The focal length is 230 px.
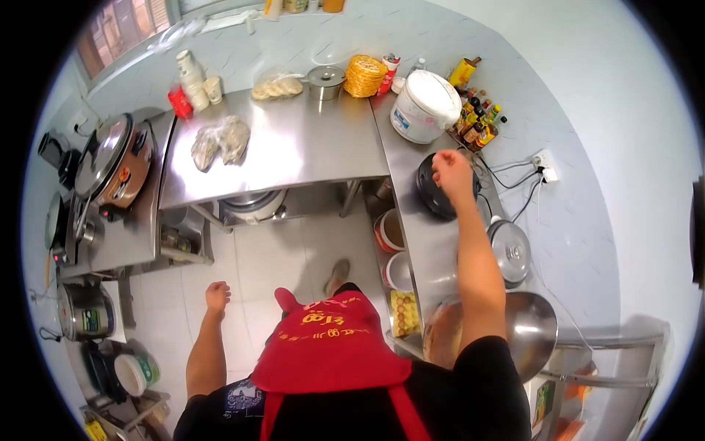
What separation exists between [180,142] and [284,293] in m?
1.12

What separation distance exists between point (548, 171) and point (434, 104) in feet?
1.77

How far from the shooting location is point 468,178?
42.0 cm

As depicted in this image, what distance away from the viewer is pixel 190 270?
1240 millimetres

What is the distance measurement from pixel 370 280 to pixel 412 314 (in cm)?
38.5

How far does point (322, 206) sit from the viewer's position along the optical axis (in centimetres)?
150.7

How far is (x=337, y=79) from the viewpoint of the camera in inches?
34.04

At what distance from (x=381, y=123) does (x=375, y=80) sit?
212 millimetres

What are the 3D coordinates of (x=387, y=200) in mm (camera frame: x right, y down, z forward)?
(151, -217, 1503)

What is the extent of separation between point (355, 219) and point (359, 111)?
0.78 m

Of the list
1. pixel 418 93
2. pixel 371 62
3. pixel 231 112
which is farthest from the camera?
pixel 231 112

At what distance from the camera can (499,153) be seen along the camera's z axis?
37.89 inches

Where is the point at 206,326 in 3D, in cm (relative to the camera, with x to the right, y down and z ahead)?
(-41.0, 24.3, 43.8)

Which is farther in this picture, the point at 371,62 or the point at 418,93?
the point at 371,62

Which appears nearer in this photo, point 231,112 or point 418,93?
point 418,93

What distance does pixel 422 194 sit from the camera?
842 mm

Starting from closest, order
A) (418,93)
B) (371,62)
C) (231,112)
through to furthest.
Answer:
(418,93), (371,62), (231,112)

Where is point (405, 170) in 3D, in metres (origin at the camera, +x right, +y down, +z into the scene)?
(0.165, -0.252, 0.886)

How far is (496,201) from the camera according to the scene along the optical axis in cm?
102.5

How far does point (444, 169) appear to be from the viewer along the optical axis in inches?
17.11

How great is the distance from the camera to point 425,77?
732 mm

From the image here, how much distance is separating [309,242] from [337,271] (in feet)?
0.98

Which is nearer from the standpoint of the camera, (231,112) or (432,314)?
(432,314)
